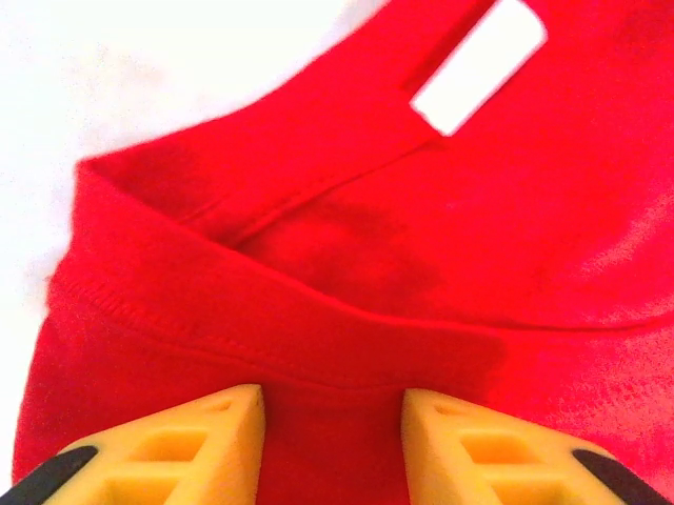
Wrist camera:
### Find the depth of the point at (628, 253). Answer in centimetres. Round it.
9 centimetres.

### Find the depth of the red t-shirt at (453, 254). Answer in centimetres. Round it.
9 centimetres.

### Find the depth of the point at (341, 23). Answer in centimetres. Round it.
9 centimetres.

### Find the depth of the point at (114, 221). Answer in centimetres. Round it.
9 centimetres.

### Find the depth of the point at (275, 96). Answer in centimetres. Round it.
9 centimetres.

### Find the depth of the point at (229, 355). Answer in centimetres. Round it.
9 centimetres.

